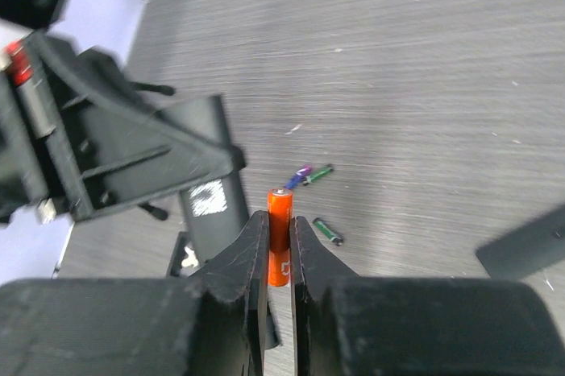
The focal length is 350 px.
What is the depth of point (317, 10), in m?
0.51
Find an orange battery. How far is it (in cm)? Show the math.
Pixel: (279, 199)
Endpoints: (280, 188), (280, 286)
Apparent size = 286 − 188 = 98 px
Real size ≈ 4.0 cm
Depth = focal length × real size / apparent size = 350 × 4.0 / 98 = 14.3 cm
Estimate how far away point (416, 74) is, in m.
0.41
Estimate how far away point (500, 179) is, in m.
0.34
